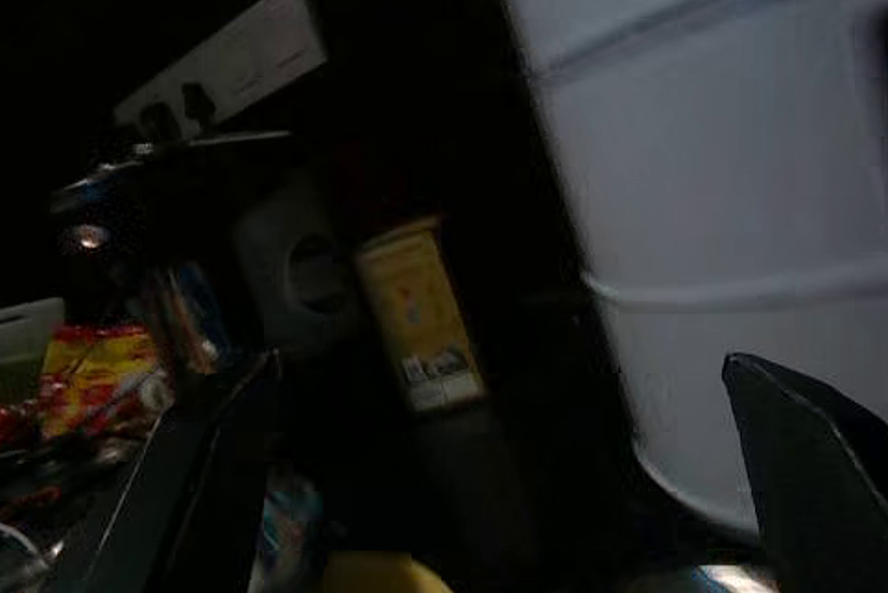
**how wide the yellow box is (centimetres)? Answer in a sentence.**
The real-world width of the yellow box is close to 6.8 centimetres.

**The yellow box — how long is it (centimetres)? Answer in a sentence.**
Measured end to end, the yellow box is approximately 15.0 centimetres.

**How far is the yellow box from where the picture was taken (centimetres)? Answer in a sentence.**
The scene depth at the yellow box is 60.4 centimetres.

